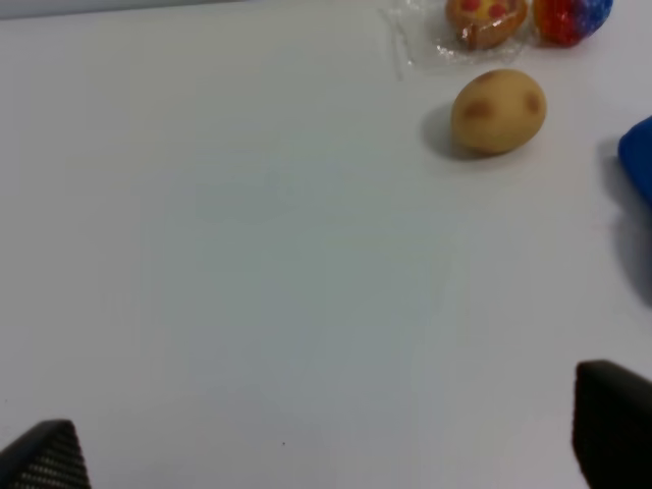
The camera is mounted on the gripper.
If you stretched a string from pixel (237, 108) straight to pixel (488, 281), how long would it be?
269 millimeters

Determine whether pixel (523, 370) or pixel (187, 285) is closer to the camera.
Pixel (523, 370)

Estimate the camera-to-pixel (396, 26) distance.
622 millimeters

